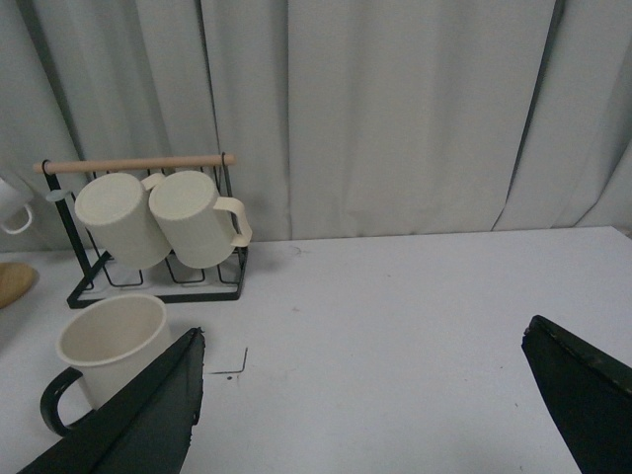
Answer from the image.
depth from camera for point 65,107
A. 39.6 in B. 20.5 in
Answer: B
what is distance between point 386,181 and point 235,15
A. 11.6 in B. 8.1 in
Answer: A
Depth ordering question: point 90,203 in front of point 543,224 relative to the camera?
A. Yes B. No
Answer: A
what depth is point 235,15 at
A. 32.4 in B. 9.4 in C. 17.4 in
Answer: C
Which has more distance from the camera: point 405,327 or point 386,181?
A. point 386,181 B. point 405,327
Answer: A
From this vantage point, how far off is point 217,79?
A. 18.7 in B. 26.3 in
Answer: A
